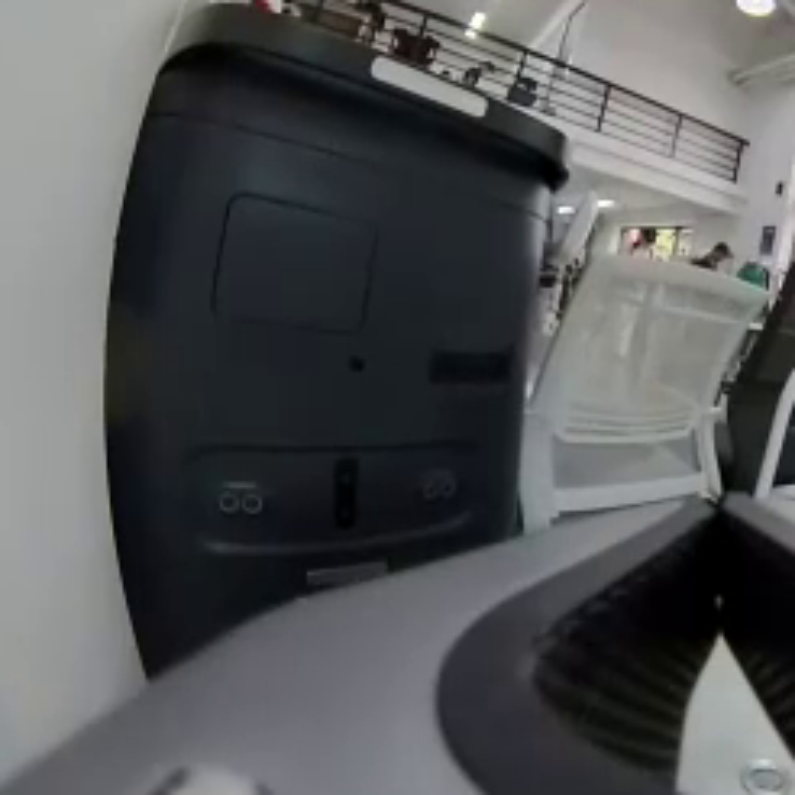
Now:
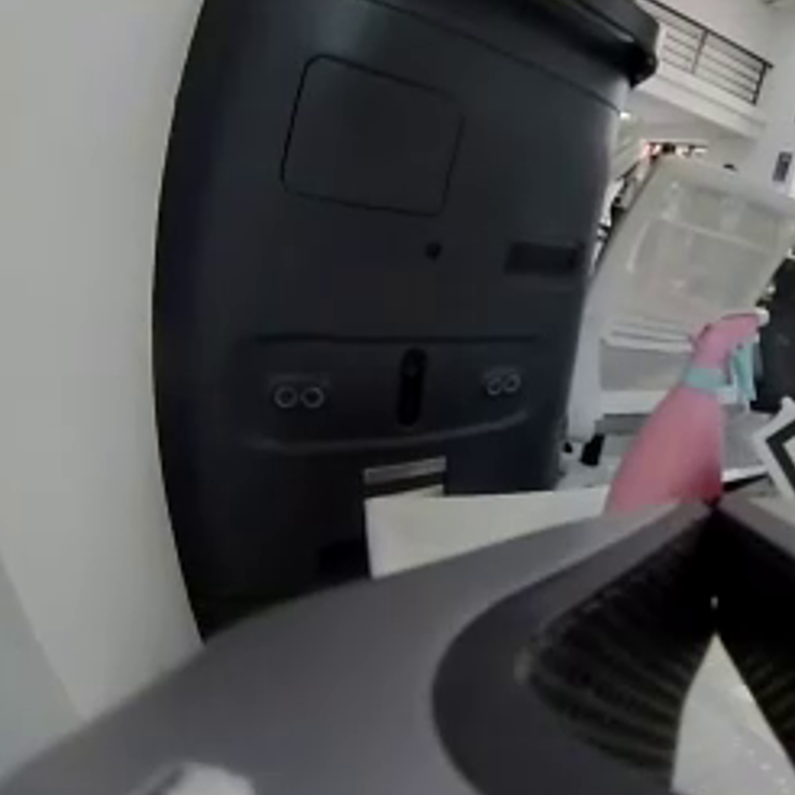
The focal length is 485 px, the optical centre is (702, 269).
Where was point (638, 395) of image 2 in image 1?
[595, 491]
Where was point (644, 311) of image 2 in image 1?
[598, 405]
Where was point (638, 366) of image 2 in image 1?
[594, 461]
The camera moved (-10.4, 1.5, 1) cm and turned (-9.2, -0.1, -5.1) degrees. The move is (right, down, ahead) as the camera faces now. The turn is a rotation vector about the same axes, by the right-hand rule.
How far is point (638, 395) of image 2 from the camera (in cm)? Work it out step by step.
Same point in image 1: (595, 491)
Lens distortion: too large to triangulate
Estimated depth ~ 89.7 cm
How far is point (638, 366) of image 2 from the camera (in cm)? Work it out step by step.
Same point in image 1: (594, 461)
Lens distortion: too large to triangulate
Estimated depth ~ 93.5 cm
